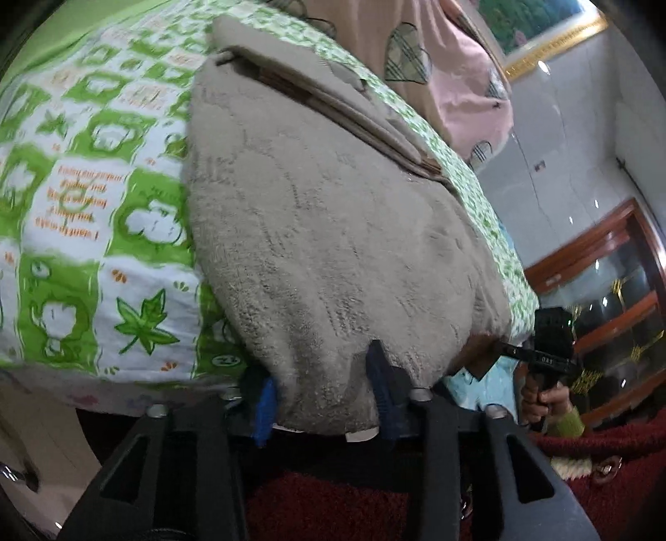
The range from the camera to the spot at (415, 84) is 57.5 cm.
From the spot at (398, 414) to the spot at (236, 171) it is 13.6 cm.
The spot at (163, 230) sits 9.2 cm from the camera.
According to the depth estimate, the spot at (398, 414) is 7.3 cm from the camera.
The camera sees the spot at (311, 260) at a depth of 13.2 cm.
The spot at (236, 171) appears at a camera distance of 12.5 cm.
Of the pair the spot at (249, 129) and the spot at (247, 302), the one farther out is the spot at (249, 129).
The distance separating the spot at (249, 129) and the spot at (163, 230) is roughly 9.9 cm.
